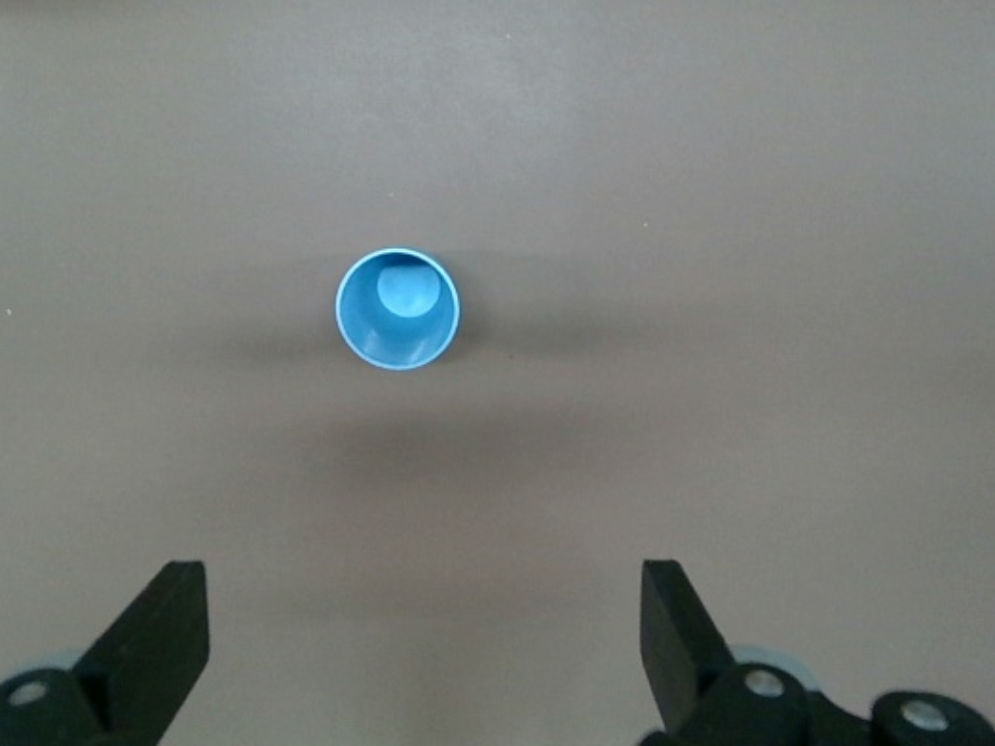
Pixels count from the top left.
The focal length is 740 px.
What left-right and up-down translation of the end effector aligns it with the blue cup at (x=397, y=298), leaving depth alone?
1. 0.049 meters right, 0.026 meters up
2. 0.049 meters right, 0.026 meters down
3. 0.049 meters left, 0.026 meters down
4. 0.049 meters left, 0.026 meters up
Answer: 4.
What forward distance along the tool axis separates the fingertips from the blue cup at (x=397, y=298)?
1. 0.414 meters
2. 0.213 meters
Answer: 1.
